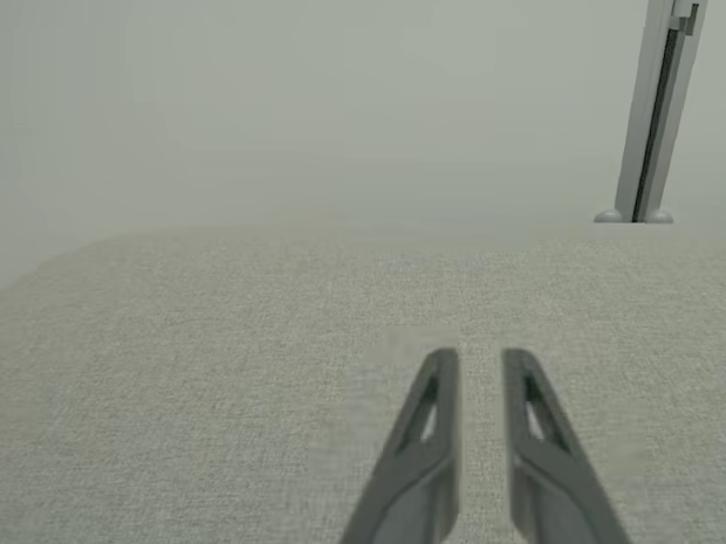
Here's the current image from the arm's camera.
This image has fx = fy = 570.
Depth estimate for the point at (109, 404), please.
~31.0 centimetres
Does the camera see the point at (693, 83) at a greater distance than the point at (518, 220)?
nope
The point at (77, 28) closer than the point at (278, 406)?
nope
